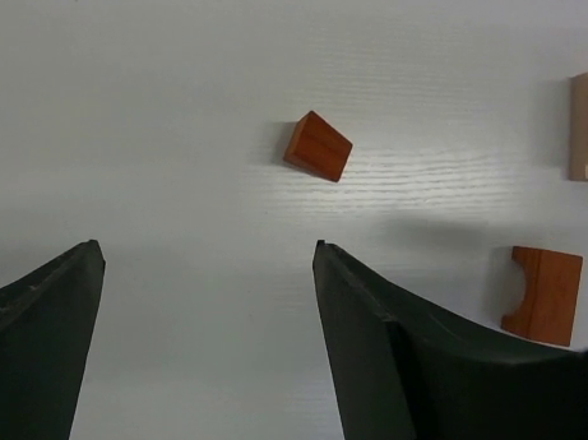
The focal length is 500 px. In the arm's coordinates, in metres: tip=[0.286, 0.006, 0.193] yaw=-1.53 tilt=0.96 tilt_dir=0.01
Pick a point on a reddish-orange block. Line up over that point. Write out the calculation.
Reddish-orange block: pixel (318, 149)
Going straight down, the gripper lands at: (204, 243)
Error right in the picture ~ 0.072 m
Error up in the picture ~ 0.059 m
Picture right, in the arm's axes = (cos(yaw), sin(yaw)) = (cos(-1.53), sin(-1.53)) = (0.041, -0.999)
Picture up, in the arm's axes = (-sin(yaw), cos(yaw)) = (0.999, 0.041)
Move = error right * picture right + error up * picture up = 0.072 * (0.041, -0.999) + 0.059 * (0.999, 0.041) = (0.062, -0.070) m
Target = tip + move = (0.286, 0.006) + (0.062, -0.070) = (0.348, -0.064) m
Length of the move = sqrt(0.062**2 + (-0.070)**2) = 0.094 m
Lined up before the move (within 0.02 m)? 0.094 >= 0.02, so no
